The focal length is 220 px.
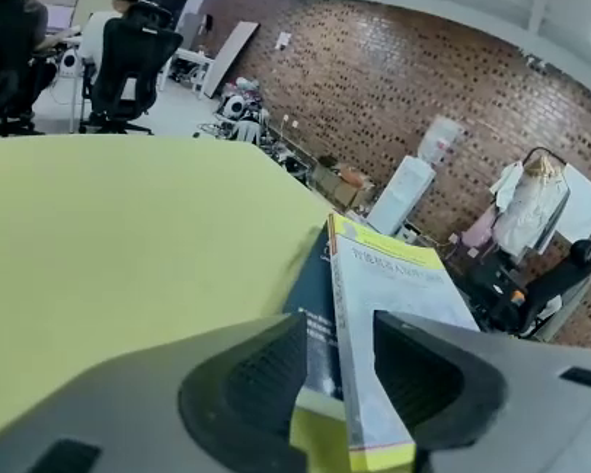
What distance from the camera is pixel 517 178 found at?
1114mm

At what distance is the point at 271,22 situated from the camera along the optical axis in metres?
3.018

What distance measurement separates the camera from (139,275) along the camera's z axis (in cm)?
18.9

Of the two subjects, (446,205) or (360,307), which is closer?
(360,307)

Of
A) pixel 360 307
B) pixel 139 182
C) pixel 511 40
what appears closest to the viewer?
pixel 360 307

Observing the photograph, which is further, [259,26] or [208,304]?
[259,26]

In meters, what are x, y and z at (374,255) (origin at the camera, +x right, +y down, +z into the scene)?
(0.098, 0.025, 0.263)

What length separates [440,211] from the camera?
1.958 m

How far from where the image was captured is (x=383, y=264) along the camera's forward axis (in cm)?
25.4

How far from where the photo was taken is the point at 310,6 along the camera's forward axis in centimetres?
245.3

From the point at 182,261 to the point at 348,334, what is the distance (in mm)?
171

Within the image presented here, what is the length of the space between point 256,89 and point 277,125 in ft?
3.186

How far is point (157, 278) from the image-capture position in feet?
0.642

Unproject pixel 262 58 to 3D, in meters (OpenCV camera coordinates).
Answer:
(-0.721, -3.146, 3.271)

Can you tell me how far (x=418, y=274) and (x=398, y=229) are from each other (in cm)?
205.0

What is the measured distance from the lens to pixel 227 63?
3.575m

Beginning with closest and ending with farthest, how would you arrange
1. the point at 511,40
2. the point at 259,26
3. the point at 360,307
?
the point at 360,307 → the point at 511,40 → the point at 259,26

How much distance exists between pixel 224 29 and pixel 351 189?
5.255 m

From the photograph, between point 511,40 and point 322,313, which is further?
point 511,40

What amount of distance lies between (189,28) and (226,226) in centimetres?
815.5

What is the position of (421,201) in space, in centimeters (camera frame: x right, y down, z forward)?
(133.1, -35.5, 207.3)

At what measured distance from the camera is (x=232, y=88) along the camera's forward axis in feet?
11.494

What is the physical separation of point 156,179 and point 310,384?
0.315 m
